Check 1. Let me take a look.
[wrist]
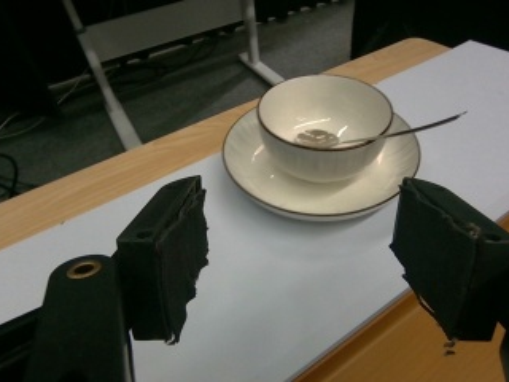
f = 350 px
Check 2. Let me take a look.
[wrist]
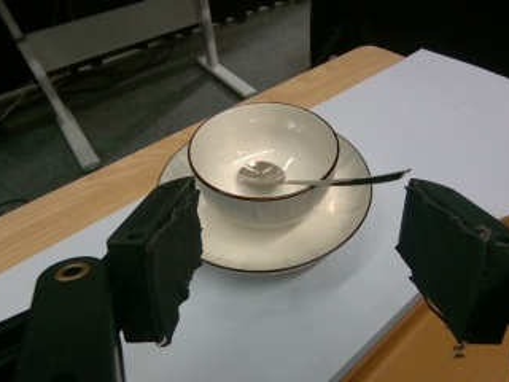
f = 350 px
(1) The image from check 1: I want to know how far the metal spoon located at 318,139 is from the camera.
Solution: 32.8 centimeters
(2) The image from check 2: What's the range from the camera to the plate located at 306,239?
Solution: 27.7 centimeters
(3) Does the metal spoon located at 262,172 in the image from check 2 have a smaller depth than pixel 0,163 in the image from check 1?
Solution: yes
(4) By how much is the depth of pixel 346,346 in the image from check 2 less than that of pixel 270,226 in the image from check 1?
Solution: 7.5 centimeters
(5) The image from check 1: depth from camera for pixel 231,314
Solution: 24.8 centimeters
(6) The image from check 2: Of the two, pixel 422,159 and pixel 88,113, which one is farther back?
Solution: pixel 88,113
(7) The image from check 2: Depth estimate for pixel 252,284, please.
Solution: 26.4 centimeters
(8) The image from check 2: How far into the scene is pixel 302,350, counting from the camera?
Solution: 22.6 centimeters
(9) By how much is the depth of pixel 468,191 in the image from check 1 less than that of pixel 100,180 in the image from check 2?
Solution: 8.5 centimeters
